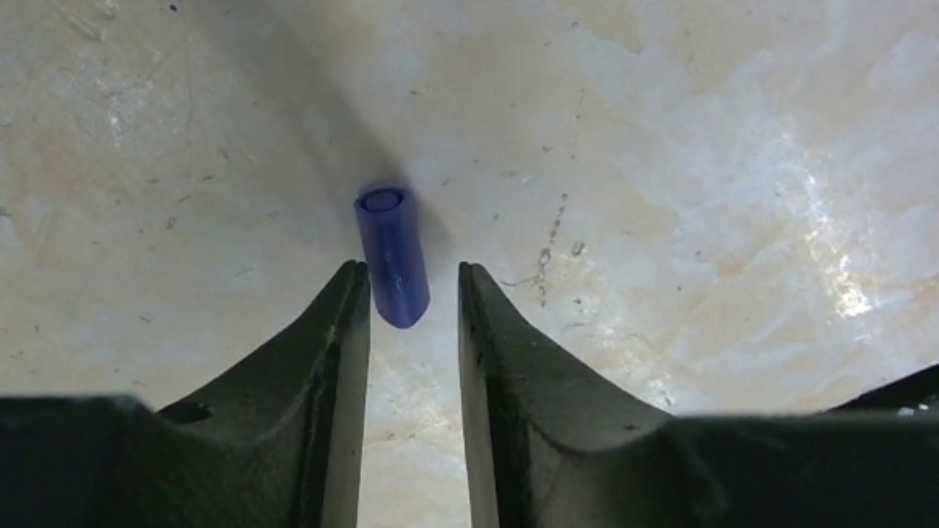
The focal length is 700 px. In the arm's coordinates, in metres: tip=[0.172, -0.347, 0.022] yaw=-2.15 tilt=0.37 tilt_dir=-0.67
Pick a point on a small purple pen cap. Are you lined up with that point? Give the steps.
Small purple pen cap: at (384, 207)
Going straight down, the gripper lands at: (412, 269)
Gap right in the picture ≈ -0.006 m
Gap up in the picture ≈ 0.014 m
Picture right, in the arm's axes = (cos(yaw), sin(yaw)) = (cos(-2.15), sin(-2.15)) = (-0.547, -0.837)
Picture up, in the arm's axes = (-sin(yaw), cos(yaw)) = (0.837, -0.547)
Move = gap right × picture right + gap up × picture up = -0.006 × (-0.547, -0.837) + 0.014 × (0.837, -0.547) = (0.015, -0.003) m
Target = tip + move = (0.172, -0.347) + (0.015, -0.003) = (0.187, -0.350) m
Length of the move = √(0.015² + (-0.003)²) = 0.015 m
Lined up (within 0.02 m)? 0.015 < 0.02, so yes
